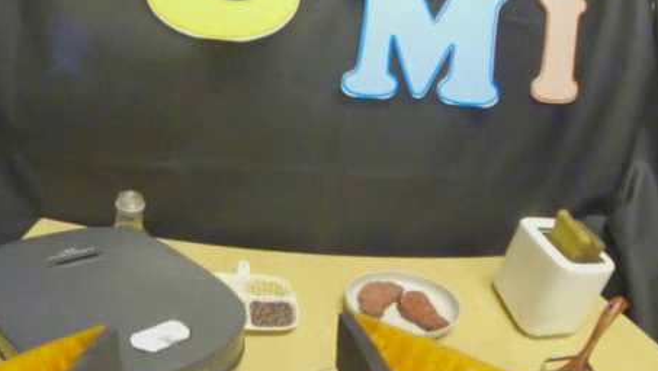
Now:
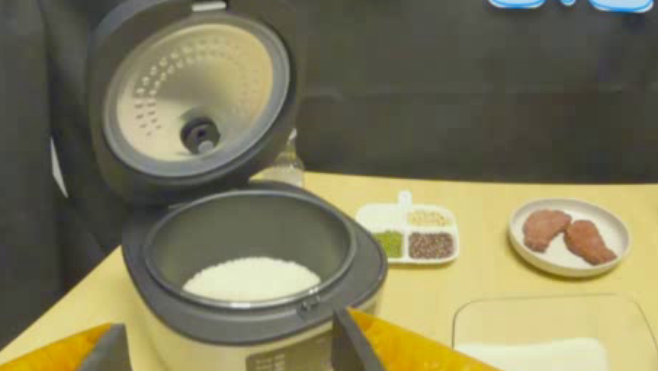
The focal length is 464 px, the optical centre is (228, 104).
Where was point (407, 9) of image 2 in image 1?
[258, 87]
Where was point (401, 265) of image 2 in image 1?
[246, 331]
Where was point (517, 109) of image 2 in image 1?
[355, 189]
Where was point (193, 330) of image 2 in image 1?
out of view
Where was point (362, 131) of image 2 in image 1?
[199, 202]
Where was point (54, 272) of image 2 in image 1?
out of view
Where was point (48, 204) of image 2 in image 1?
out of view
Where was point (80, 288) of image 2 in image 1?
out of view
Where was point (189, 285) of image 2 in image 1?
hidden
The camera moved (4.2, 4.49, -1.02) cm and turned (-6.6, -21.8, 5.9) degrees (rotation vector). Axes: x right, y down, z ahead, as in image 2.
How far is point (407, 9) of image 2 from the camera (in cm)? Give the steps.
In image 1: (258, 87)
Lens distortion: too large to triangulate
Depth by eye ≈ 83.0 cm
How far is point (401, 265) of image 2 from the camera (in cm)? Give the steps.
In image 1: (246, 331)
Lens distortion: too large to triangulate
Depth by eye ≈ 60.1 cm
